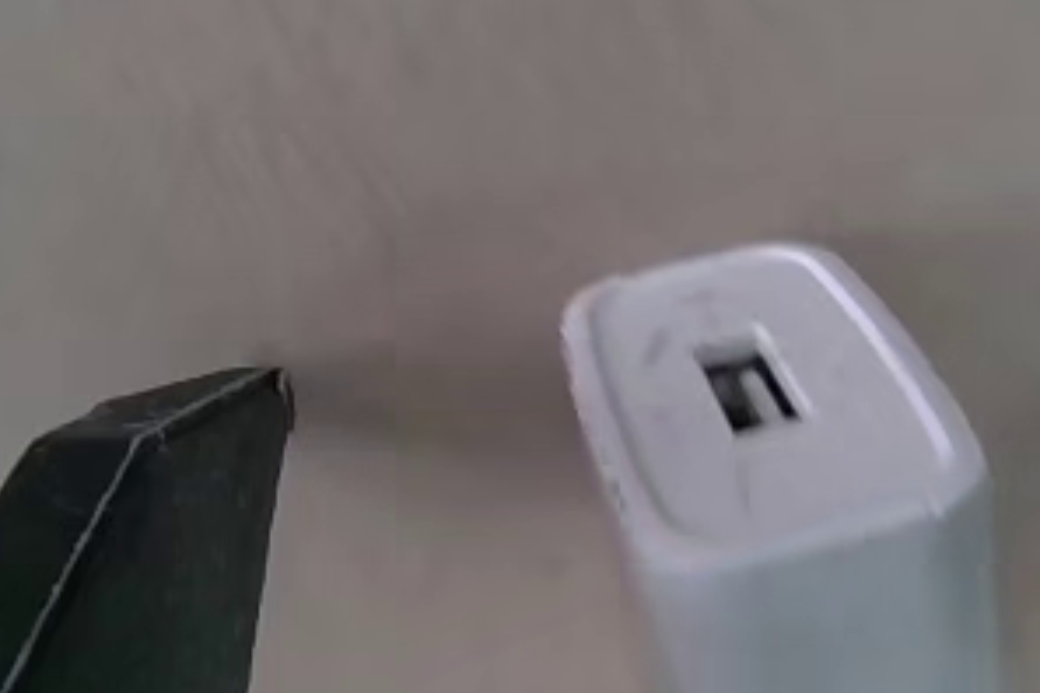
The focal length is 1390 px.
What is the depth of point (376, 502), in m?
0.111
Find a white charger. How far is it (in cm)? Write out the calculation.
Pixel: (782, 516)
Opposite edges: (642, 675), (995, 602)
Size in the image = √((995 - 642)² + (675 - 602)²) = 360 px
True size ≈ 2.3 cm
Distance from the camera = focal length · true size / size in the image = 1390 · 2.3 / 360 = 8.9 cm
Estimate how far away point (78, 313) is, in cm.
10.2
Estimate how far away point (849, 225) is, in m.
0.110
